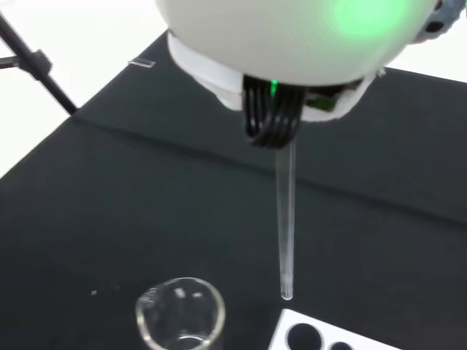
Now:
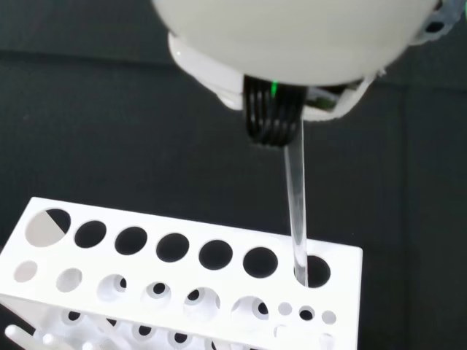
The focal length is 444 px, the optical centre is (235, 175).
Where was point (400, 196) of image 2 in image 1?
out of view
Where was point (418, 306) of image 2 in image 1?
out of view
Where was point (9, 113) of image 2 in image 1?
[204, 205]
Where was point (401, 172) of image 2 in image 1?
out of view
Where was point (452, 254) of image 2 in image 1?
out of view
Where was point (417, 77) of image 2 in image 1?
out of view
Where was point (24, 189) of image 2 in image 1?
[226, 282]
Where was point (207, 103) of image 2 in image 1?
[382, 230]
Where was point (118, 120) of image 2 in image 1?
[302, 231]
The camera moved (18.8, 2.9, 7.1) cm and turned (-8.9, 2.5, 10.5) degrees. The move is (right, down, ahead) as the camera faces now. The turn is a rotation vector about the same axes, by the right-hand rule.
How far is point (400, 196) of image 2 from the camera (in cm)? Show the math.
Match in image 1: out of view, so can't triangulate
Estimated depth ≈ 39.8 cm
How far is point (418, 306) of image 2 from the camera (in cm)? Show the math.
Match in image 1: out of view, so can't triangulate
Estimated depth ≈ 34.0 cm
